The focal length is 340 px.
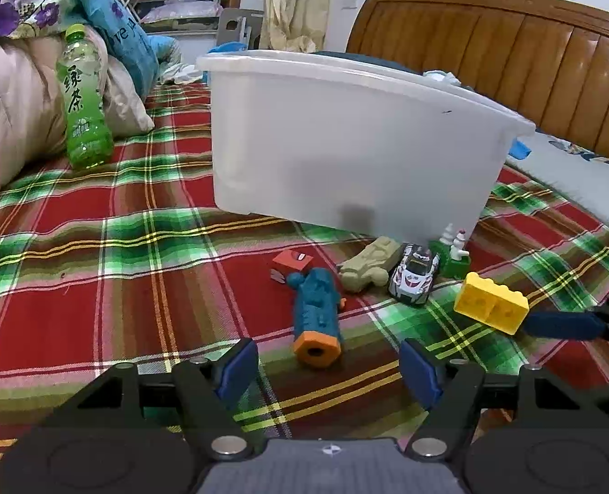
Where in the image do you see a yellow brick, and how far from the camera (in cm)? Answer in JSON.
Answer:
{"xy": [492, 303], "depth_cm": 19.1}

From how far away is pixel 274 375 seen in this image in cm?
16.2

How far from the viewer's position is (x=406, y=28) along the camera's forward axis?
1.190m

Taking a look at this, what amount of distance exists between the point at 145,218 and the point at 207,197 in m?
0.066

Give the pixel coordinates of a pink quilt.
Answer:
[6,114]

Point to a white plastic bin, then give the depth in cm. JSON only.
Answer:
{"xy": [356, 145], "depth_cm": 24.4}

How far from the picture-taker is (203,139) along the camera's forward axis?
0.475 metres

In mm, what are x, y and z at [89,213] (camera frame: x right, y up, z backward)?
(-201, 34, -270)

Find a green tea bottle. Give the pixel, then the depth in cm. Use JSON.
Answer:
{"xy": [84, 100], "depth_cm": 32.9}

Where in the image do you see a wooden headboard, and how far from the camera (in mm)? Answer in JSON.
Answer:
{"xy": [533, 55], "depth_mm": 740}

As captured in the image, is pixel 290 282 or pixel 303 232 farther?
pixel 303 232

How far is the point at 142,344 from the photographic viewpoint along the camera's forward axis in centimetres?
16.3

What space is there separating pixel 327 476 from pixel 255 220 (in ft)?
0.818

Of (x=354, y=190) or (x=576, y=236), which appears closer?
(x=354, y=190)

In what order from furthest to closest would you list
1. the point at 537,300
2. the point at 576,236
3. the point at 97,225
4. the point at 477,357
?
the point at 576,236 → the point at 97,225 → the point at 537,300 → the point at 477,357

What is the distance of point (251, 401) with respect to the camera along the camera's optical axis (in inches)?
5.84

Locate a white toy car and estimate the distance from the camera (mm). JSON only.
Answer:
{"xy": [415, 273], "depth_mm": 217}

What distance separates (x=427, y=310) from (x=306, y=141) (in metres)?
0.150

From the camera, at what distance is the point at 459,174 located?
0.242 m

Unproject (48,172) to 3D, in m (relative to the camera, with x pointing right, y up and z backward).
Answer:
(-0.339, 0.103, -0.346)

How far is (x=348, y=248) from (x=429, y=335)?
9.9cm

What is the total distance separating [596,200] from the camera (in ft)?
1.393

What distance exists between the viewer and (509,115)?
0.203m
